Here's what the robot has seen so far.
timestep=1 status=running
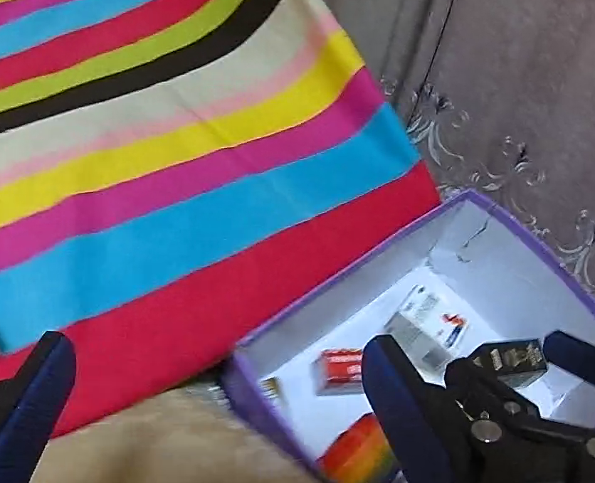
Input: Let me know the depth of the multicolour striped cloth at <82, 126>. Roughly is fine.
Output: Its depth is about 368 mm.
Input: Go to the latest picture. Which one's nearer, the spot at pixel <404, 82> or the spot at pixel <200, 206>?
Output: It's the spot at pixel <200, 206>.
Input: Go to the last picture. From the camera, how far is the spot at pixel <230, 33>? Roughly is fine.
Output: About 472 mm from the camera.
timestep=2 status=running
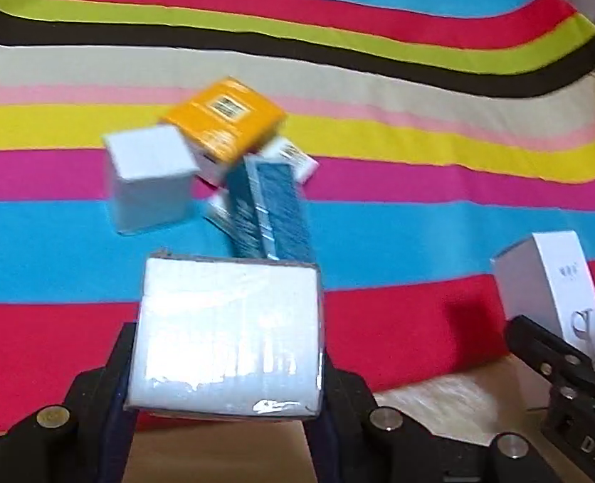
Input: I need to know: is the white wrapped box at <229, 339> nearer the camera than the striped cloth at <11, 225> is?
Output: Yes
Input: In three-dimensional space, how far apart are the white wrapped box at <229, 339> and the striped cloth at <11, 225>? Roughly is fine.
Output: About 177 mm, straight-line.
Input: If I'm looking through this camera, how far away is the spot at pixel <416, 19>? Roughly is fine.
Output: Close to 530 mm.
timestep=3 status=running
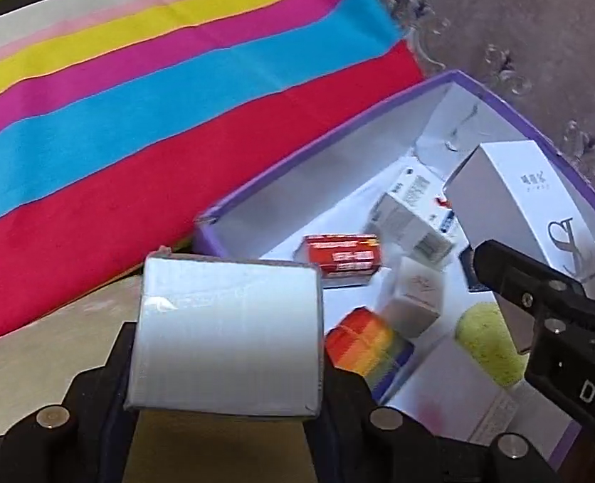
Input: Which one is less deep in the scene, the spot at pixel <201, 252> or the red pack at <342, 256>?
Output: I'd say the spot at pixel <201, 252>.
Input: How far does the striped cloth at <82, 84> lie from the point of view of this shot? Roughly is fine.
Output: About 262 mm.
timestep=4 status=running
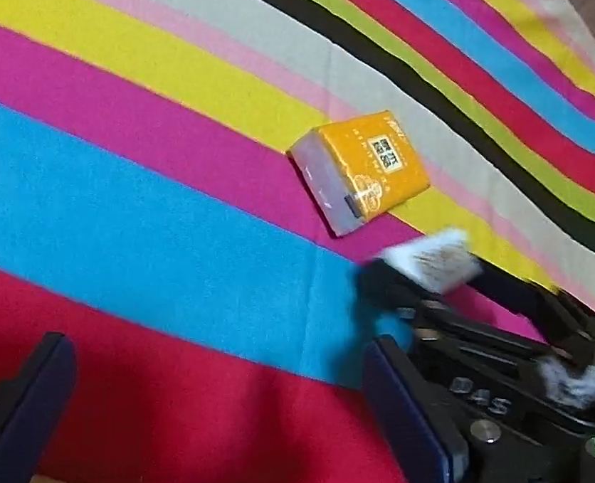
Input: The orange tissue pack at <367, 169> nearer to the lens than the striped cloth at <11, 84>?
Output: No
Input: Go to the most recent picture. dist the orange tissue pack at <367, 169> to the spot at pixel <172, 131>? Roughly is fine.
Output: They're about 95 mm apart.
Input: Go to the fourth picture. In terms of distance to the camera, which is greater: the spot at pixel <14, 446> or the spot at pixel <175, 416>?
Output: The spot at pixel <175, 416> is the more distant one.
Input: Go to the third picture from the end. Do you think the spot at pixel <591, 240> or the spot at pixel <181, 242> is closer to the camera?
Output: The spot at pixel <181, 242>, I think.
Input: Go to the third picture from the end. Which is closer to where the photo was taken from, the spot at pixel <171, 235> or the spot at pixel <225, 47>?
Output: That's the spot at pixel <171, 235>.
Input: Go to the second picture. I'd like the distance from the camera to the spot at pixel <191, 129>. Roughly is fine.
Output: Its depth is about 242 mm.
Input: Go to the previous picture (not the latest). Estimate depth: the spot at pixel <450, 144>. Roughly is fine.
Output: Maybe 429 mm.
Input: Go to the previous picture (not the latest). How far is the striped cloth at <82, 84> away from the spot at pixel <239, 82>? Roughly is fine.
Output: Approximately 112 mm.
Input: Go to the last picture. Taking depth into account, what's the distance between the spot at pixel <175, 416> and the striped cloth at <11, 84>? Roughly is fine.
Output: About 152 mm apart.
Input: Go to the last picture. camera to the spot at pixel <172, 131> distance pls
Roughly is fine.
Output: Looks like 189 mm.
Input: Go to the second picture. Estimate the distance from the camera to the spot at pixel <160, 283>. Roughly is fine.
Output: Looks like 91 mm.
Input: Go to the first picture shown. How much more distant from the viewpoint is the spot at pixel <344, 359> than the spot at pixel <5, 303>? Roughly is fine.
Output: Close to 115 mm.
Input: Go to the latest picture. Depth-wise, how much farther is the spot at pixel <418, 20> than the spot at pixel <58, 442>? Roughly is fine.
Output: Around 294 mm deeper.
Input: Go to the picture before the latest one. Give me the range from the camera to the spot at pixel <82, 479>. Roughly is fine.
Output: It's about 61 mm away.
